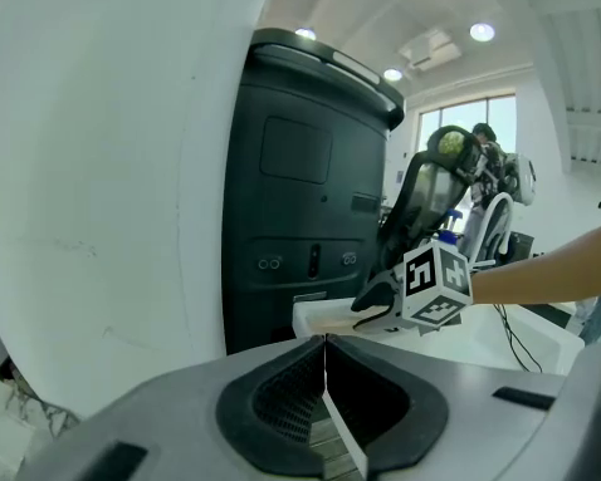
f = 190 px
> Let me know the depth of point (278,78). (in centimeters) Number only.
32.1
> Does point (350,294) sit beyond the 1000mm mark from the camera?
Nope.
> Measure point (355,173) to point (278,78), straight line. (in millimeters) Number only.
285
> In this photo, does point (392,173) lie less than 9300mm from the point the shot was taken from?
Yep.
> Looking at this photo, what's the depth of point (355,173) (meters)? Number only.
0.461
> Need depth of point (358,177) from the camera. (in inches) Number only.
18.5
